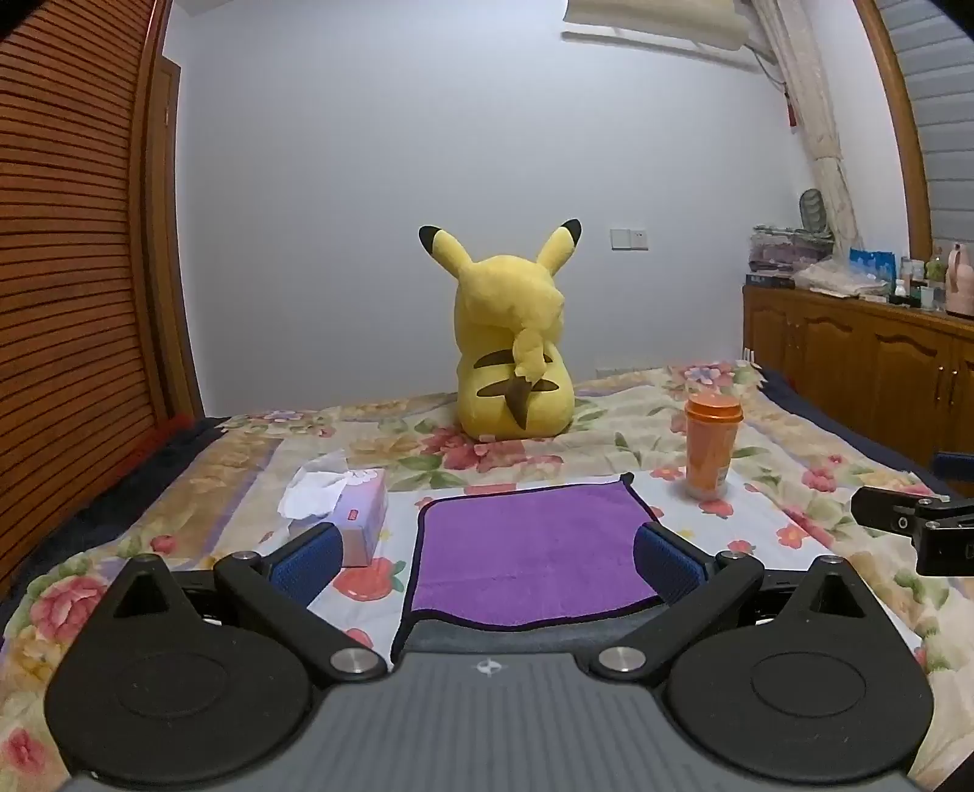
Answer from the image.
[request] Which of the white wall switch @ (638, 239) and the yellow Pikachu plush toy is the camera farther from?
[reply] The white wall switch is deeper.
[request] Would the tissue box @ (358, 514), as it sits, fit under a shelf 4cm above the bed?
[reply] nope
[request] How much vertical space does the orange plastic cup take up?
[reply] It's 13.9cm tall.
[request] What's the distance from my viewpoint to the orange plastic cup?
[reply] I'd estimate 52.7cm.
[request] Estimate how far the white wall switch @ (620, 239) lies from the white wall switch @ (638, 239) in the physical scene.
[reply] Close to 8.6cm.
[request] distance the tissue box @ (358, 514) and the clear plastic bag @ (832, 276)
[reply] I get 179.2cm.
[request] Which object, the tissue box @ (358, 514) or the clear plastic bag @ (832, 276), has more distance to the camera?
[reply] It would be the clear plastic bag.
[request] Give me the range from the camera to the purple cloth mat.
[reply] Around 48.2cm.
